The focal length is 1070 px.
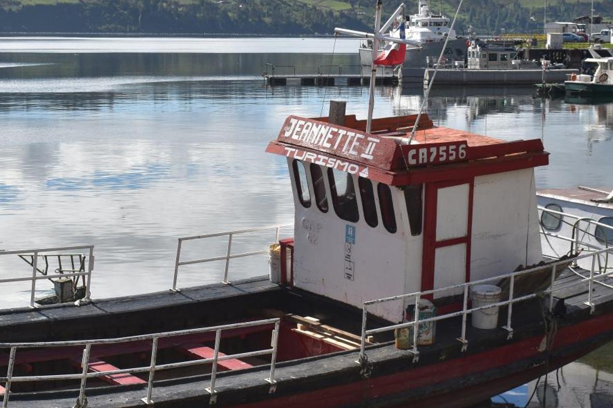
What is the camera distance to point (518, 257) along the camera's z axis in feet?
53.1

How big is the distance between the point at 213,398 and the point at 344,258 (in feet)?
13.0

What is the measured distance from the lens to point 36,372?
14.3 meters

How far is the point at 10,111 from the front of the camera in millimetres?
73939

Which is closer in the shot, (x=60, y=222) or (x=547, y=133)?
(x=60, y=222)

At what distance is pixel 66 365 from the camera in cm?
1467

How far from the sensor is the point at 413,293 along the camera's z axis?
1358 cm

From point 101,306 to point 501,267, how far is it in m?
5.86

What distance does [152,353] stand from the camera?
11976 millimetres

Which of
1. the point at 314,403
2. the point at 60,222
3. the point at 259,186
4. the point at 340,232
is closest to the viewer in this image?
the point at 314,403

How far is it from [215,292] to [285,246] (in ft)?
4.29

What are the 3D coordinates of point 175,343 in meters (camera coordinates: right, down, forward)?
(-1.86, 1.98, 15.26)

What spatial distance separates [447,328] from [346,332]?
1.44 metres

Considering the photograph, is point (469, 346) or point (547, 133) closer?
point (469, 346)

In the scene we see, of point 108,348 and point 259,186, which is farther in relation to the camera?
point 259,186

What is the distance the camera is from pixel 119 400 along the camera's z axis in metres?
12.1

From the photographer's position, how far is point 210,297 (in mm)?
16131

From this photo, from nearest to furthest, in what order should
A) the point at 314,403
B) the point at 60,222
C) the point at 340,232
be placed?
the point at 314,403 < the point at 340,232 < the point at 60,222

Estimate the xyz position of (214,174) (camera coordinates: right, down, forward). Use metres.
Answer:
(-3.83, -1.21, 44.50)

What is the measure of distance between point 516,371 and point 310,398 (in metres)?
3.73

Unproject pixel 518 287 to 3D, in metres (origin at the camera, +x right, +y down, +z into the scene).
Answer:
(3.12, 1.22, 15.85)

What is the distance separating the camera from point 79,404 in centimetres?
1163

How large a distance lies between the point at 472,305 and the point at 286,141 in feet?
12.0
